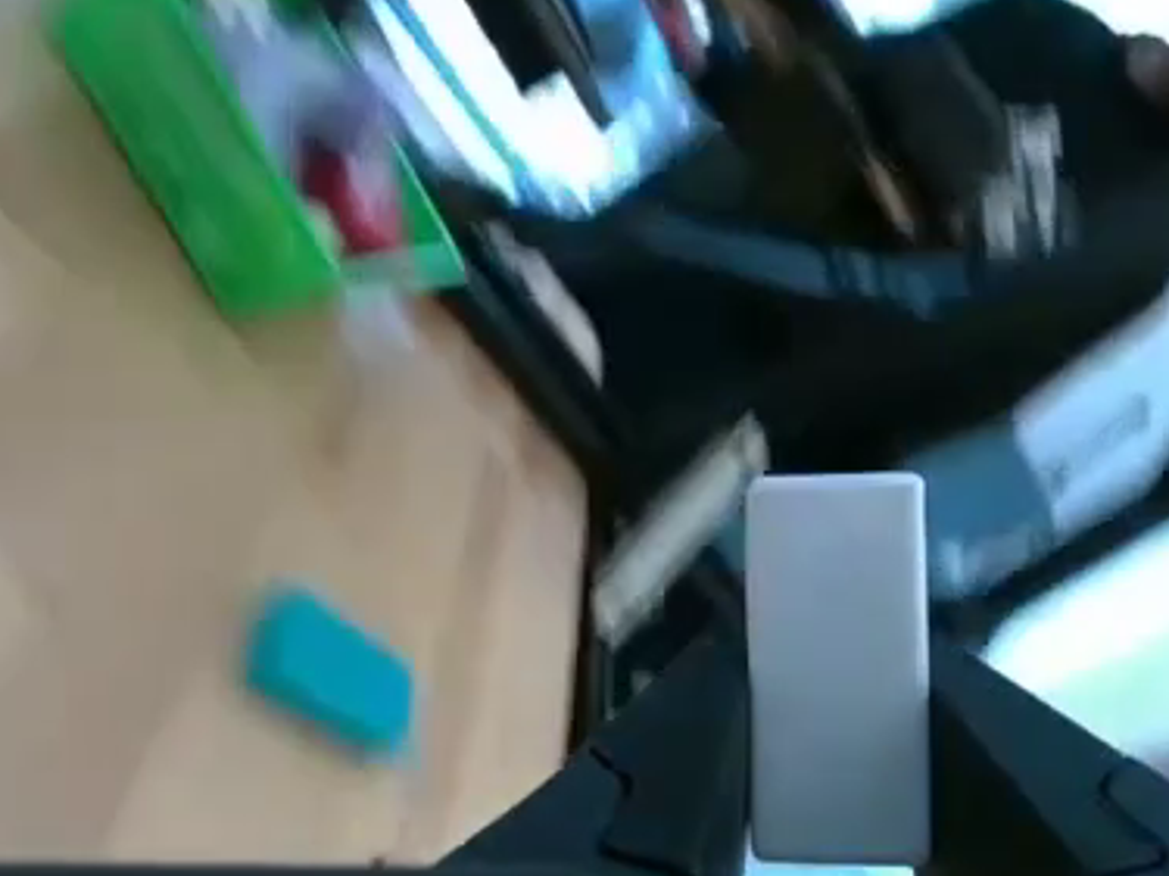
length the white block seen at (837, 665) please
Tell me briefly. About 3.4 cm, I think.
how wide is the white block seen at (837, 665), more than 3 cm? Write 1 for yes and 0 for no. 0
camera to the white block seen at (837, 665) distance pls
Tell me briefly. I'd say 8.9 cm.
